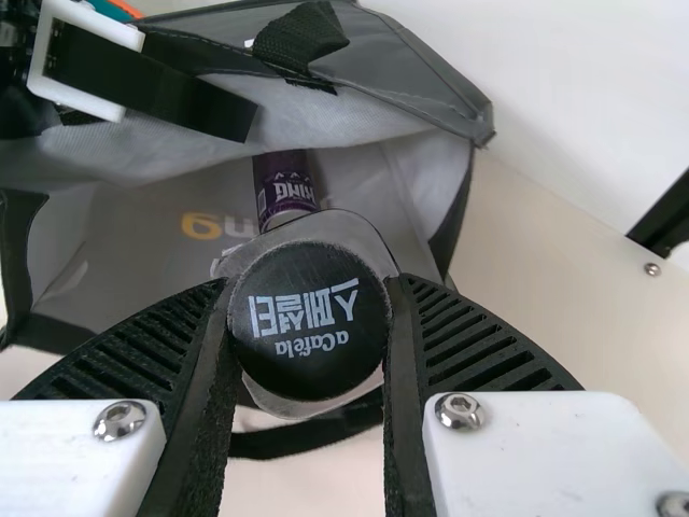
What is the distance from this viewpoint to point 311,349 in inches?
3.72

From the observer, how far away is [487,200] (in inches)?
17.61

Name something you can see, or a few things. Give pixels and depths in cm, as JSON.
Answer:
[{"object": "black cap", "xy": [307, 366], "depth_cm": 9.5}]

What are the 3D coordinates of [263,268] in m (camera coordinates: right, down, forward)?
(-0.018, 0.002, 0.094)

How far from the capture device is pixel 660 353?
0.359 m

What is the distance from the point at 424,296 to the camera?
0.108m

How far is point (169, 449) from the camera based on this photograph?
65 millimetres

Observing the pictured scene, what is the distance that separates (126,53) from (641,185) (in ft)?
1.326

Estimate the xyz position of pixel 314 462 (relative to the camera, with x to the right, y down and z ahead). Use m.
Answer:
(-0.024, 0.163, 0.335)

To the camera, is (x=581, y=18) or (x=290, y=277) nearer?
(x=290, y=277)

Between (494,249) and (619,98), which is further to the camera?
(494,249)

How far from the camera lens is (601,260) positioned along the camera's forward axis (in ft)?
1.333

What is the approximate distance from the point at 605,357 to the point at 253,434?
307 mm

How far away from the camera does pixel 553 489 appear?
5.3 centimetres

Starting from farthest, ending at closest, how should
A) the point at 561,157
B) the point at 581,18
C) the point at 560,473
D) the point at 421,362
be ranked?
the point at 561,157 → the point at 581,18 → the point at 421,362 → the point at 560,473

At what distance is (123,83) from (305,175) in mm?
223

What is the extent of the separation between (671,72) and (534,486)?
356mm

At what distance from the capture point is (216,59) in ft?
0.651
